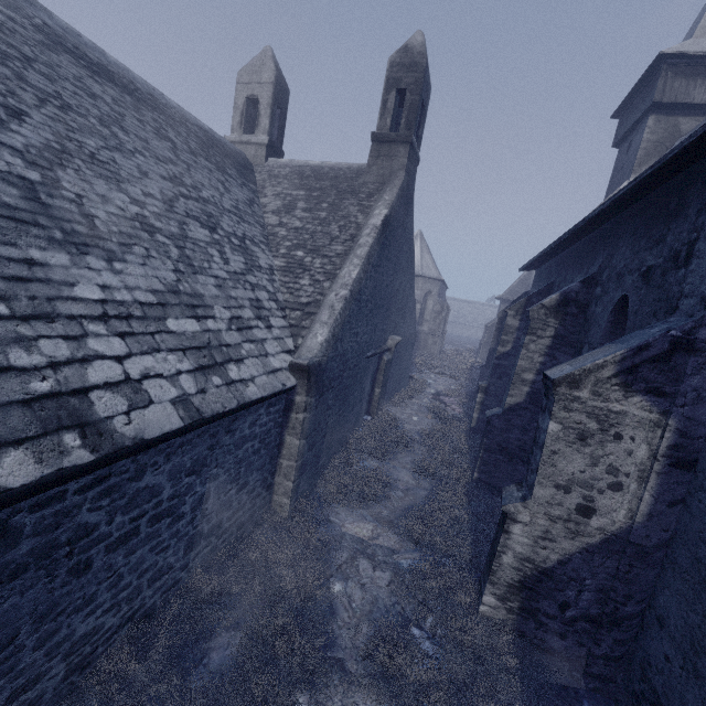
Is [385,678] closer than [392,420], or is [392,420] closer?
[385,678]

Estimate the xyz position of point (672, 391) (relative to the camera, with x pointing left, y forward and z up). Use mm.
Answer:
(-3750, 4145, -447)

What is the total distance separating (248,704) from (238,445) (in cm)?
289

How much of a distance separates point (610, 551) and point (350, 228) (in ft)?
28.3

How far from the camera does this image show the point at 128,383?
11.8 ft

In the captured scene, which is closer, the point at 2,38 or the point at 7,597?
the point at 7,597

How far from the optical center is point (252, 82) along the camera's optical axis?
13.2 m

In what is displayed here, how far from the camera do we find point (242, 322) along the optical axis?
6070 millimetres

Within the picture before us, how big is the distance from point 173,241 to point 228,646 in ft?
19.2

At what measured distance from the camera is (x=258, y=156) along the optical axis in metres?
13.3

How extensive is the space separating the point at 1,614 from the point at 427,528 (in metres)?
6.03

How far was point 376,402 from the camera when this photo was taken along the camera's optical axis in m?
13.3

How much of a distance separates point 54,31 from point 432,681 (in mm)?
12717

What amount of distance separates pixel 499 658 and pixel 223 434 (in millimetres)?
4656

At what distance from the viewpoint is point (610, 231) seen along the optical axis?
24.9ft

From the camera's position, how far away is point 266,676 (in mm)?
3832

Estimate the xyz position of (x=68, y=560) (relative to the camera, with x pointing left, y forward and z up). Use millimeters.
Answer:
(2494, 3100, -1826)

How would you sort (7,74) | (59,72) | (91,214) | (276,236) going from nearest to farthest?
(91,214) → (7,74) → (59,72) → (276,236)

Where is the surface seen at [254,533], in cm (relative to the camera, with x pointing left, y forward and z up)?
(177, 632, -323)

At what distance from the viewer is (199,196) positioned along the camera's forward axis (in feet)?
25.1

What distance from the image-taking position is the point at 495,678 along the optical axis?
4.30 metres

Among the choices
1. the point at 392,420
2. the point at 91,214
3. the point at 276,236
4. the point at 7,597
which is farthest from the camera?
the point at 392,420

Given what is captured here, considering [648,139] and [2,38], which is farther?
[648,139]
